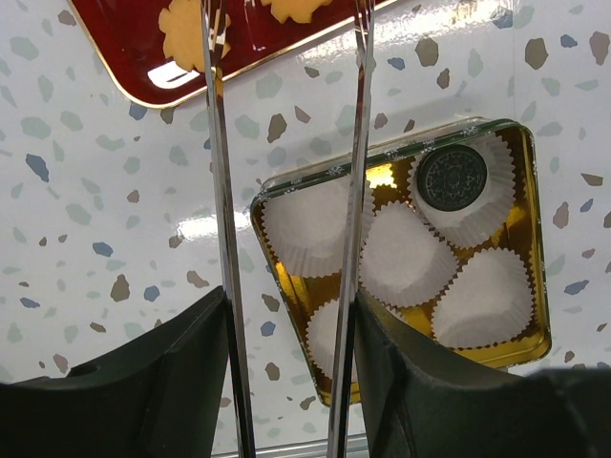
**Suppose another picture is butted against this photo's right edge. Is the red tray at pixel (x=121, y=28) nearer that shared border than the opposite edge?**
No.

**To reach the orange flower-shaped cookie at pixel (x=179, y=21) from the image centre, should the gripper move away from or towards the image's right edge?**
Away from.

